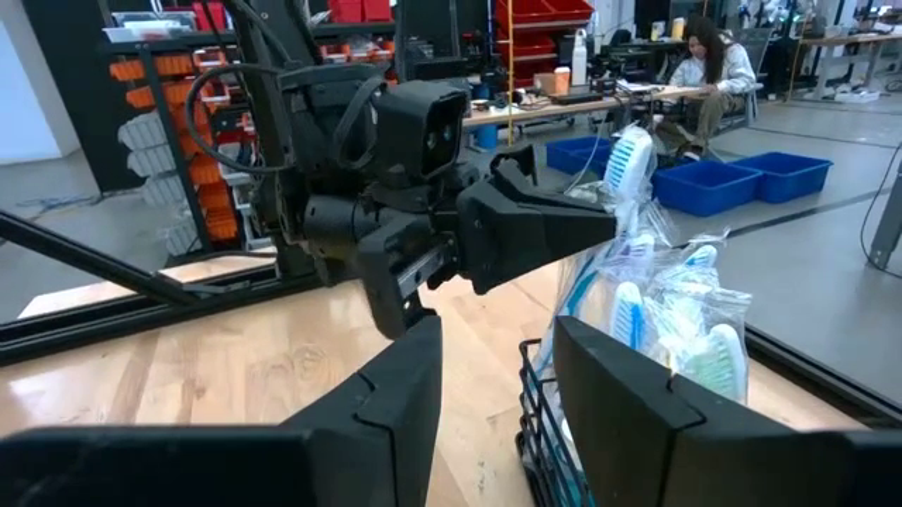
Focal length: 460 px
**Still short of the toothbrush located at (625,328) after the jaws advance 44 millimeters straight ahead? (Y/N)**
Y

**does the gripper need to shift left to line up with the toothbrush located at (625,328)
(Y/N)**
N

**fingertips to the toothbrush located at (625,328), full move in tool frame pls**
58 millimeters to the right, 36 millimeters down, 64 millimeters forward

